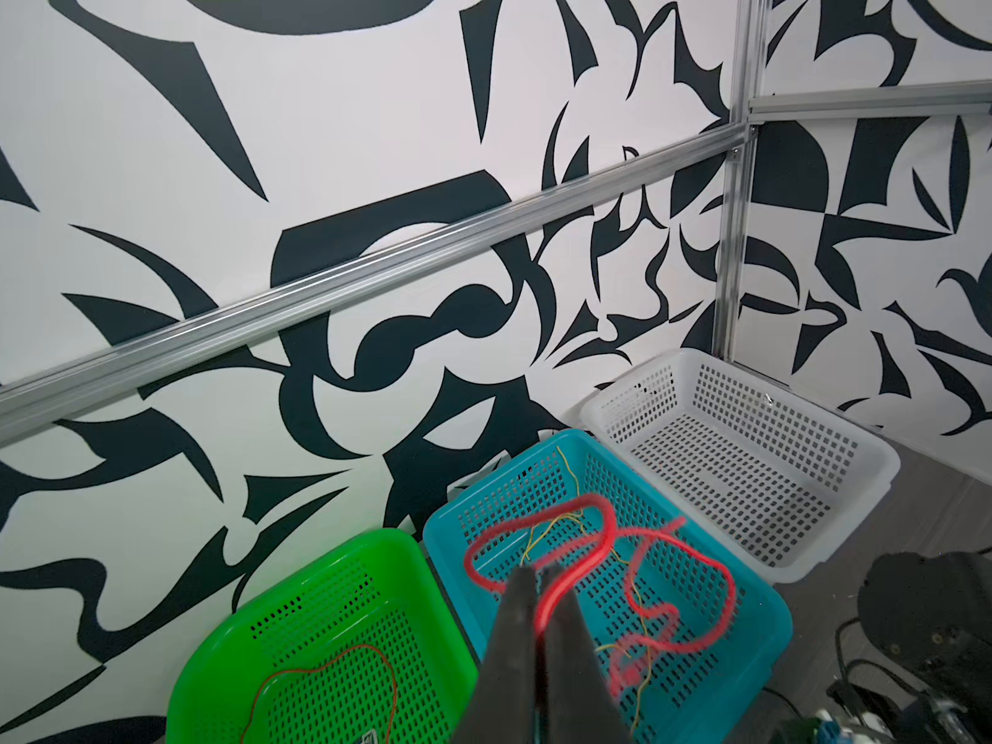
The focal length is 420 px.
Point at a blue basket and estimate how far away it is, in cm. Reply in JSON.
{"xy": [690, 683], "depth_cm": 44.2}
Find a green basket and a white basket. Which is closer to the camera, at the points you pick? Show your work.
Green basket: at (364, 595), depth ≈ 54.8 cm
White basket: at (769, 469), depth ≈ 64.7 cm
Depths: 54.8 < 64.7
Closer: green basket
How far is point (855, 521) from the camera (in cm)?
46.0
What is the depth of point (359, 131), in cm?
40.6
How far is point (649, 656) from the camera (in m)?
0.460
